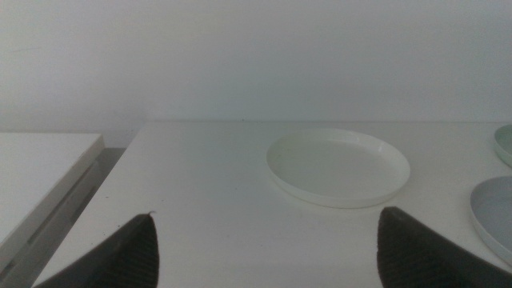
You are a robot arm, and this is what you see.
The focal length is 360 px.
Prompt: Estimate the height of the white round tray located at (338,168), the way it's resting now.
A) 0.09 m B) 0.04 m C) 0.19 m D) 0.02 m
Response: D)

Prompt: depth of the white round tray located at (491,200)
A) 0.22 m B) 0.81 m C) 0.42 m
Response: C)

